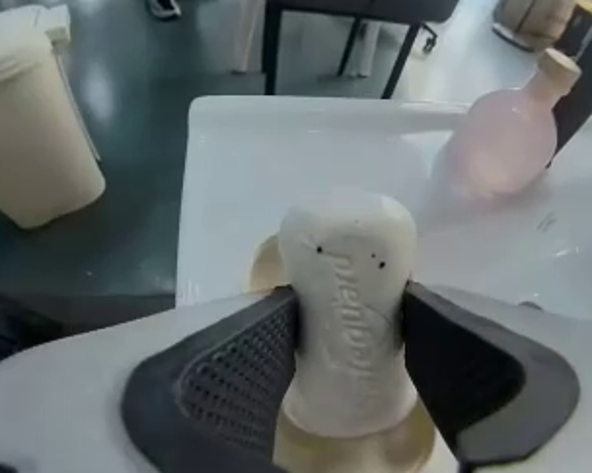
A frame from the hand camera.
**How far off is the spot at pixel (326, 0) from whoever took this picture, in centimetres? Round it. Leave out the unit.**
40

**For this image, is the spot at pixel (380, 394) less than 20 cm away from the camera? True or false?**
true

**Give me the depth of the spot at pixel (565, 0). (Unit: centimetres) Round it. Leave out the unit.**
130

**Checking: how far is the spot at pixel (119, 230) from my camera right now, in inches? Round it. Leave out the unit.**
25

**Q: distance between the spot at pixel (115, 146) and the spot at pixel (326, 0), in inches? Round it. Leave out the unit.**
26

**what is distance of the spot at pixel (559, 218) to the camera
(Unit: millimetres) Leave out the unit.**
213

